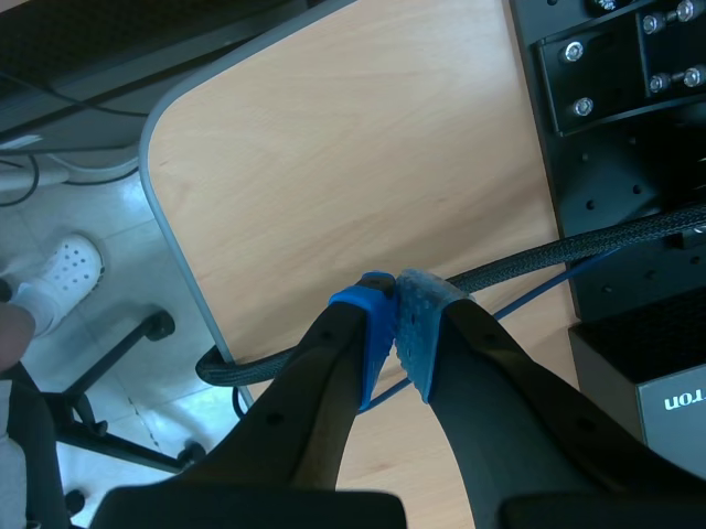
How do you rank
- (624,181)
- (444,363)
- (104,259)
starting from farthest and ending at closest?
(104,259), (624,181), (444,363)

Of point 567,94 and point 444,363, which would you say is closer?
point 444,363

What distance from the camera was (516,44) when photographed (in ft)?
0.83

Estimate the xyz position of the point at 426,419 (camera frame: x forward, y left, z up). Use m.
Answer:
(0.329, -0.053, -0.111)

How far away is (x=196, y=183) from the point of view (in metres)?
0.27

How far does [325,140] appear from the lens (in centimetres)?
26.4

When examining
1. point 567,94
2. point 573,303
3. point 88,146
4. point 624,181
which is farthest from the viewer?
point 88,146

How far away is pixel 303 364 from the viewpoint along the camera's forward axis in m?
0.08

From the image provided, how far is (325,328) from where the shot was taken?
97mm

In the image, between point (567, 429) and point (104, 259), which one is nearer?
point (567, 429)

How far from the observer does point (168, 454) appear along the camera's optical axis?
1204mm

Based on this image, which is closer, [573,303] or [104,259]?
[573,303]

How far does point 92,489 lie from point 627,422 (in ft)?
4.70

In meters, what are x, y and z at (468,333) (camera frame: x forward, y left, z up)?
(0.093, -0.024, -0.013)

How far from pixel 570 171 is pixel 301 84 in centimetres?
17.3

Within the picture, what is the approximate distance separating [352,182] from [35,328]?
993mm

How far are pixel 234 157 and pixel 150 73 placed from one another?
0.884 ft

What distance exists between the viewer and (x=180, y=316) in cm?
107.8

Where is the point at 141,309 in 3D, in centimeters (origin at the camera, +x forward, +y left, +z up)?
(107.0, 53.2, -9.0)

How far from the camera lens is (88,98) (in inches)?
18.26

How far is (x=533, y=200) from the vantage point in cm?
28.0

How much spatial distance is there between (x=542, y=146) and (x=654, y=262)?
11.2cm

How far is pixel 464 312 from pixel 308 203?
19.0 centimetres
